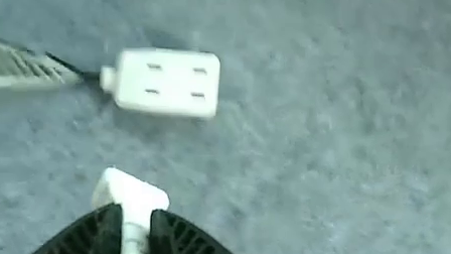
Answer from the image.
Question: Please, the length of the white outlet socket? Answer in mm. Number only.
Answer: 57

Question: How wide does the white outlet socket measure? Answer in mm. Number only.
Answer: 32

